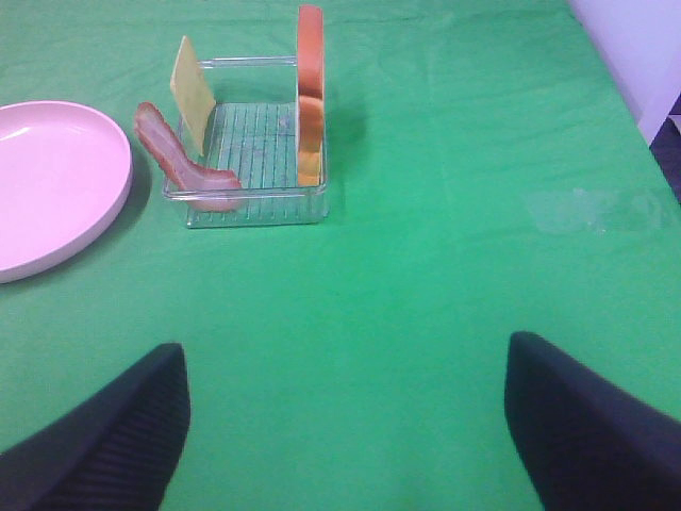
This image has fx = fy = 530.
<question>What is the distance between the camera and the surface at (x=241, y=491)? Reply in plain English.</question>
<answer>About 32.4 cm from the camera.</answer>
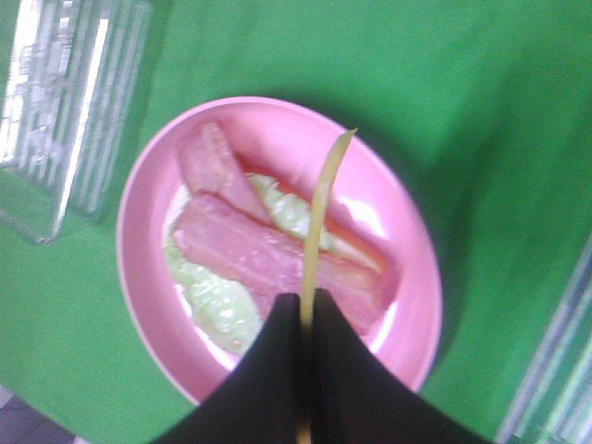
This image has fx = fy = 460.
<question>What is the distance between the camera and the surface at (x=459, y=227)? Reply in plain English.</question>
<answer>About 25.4 cm from the camera.</answer>
